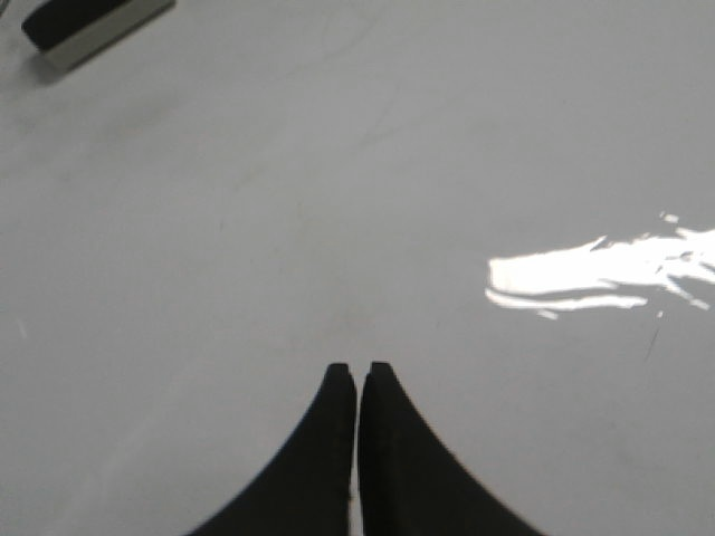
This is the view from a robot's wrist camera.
Query: Estimate the distance that separates the dark eraser-like block at (95, 22) and the spot at (188, 209).
a) 183 mm
b) 50 mm
c) 77 mm
d) 118 mm
Result: a) 183 mm
Query: Estimate the distance that separates the spot at (24, 277) and the spot at (477, 298).
a) 456 mm
b) 244 mm
Result: b) 244 mm
Query: Estimate the distance that separates the spot at (652, 223) and the spot at (382, 357).
a) 133 mm
b) 54 mm
c) 85 mm
Result: a) 133 mm
Query: Estimate the distance that separates the spot at (506, 476) and the spot at (679, 48).
a) 237 mm
b) 511 mm
Result: a) 237 mm
Query: Checking: how far is the spot at (382, 357) from my camera right now?
a) 488 mm
b) 981 mm
c) 243 mm
d) 1972 mm
Result: c) 243 mm
Query: Would you say the dark eraser-like block at (95, 22) or the spot at (506, 476) is farther from the camera?
a) the spot at (506, 476)
b) the dark eraser-like block at (95, 22)
Result: b) the dark eraser-like block at (95, 22)
Query: Ranking the spot at (652, 223) and the spot at (679, 48) by distance from the camera, which comes out farther?
a) the spot at (652, 223)
b) the spot at (679, 48)
Result: b) the spot at (679, 48)
